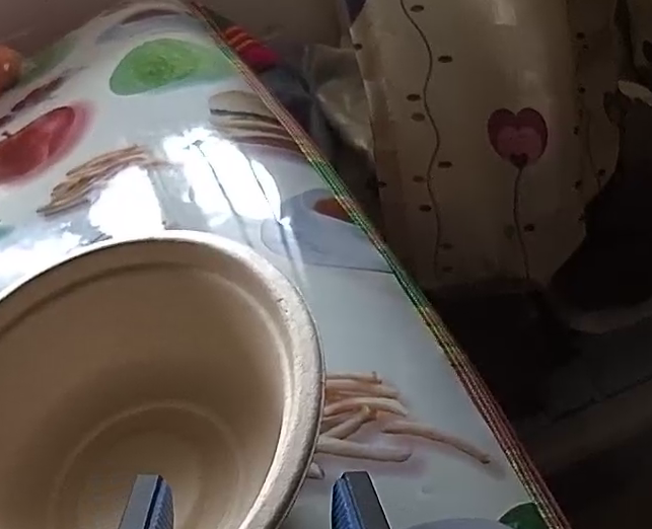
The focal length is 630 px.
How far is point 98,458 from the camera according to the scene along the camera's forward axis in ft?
0.602

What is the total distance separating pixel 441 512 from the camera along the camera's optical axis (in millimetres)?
157

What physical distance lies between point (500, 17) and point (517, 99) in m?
0.056

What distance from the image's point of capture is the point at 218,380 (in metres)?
0.181

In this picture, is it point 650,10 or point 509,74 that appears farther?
point 650,10

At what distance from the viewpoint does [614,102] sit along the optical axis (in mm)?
466

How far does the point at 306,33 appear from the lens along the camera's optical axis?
26.67 inches

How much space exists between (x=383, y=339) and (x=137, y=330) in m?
0.081

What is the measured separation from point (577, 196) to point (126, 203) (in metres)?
0.302

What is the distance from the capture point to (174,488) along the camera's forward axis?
6.74 inches

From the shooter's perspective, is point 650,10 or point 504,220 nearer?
point 504,220

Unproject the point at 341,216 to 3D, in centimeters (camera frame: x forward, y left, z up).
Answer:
(26.3, -0.7, 2.0)

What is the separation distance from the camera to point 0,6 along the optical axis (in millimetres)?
542

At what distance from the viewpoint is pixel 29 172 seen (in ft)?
1.159

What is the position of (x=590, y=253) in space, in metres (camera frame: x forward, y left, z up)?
(0.551, -0.250, 0.015)

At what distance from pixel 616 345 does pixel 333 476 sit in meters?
0.501

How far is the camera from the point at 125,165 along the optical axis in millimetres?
318

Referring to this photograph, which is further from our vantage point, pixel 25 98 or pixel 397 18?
pixel 25 98

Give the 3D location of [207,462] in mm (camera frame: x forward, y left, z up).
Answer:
(175, 34, -58)

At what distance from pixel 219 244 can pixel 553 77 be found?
11.71 inches

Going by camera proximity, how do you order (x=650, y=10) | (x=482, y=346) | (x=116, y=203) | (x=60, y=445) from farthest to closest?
(x=650, y=10), (x=482, y=346), (x=116, y=203), (x=60, y=445)

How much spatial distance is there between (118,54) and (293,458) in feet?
1.346

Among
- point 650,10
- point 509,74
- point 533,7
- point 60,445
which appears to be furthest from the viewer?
point 650,10
